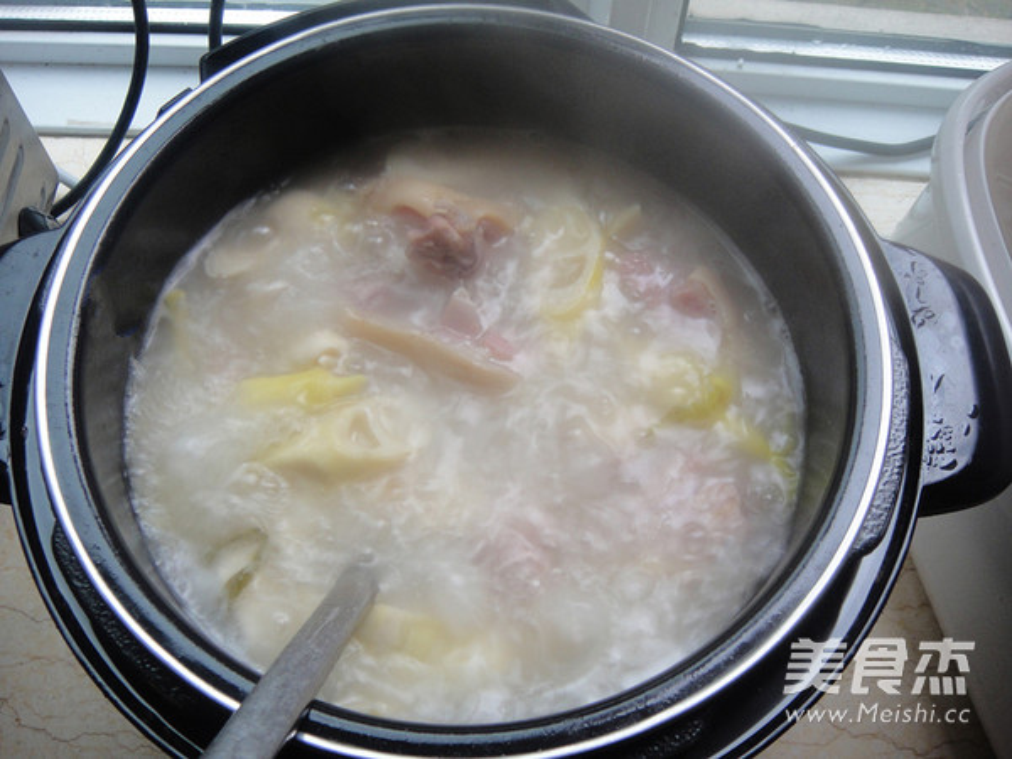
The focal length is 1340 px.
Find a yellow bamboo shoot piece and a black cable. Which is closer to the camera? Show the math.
Yellow bamboo shoot piece: pixel (434, 353), depth ≈ 43.9 cm
Black cable: pixel (864, 144), depth ≈ 58.4 cm
Comparison: 43.9 < 58.4
Closer: yellow bamboo shoot piece
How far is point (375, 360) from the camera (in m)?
0.444
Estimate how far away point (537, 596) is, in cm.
40.1
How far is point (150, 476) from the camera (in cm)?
42.1
